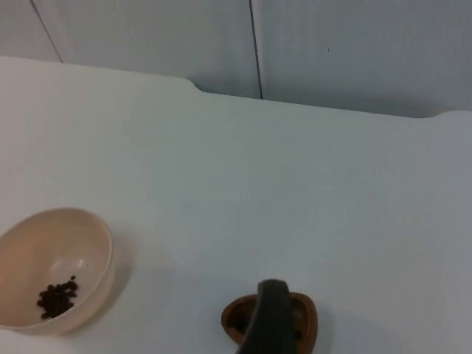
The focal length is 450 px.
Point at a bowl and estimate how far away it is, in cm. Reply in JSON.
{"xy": [55, 266], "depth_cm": 53.6}
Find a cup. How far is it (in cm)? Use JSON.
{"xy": [302, 319], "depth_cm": 44.1}
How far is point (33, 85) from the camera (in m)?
0.826
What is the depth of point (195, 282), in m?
0.503
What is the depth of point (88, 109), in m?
0.751
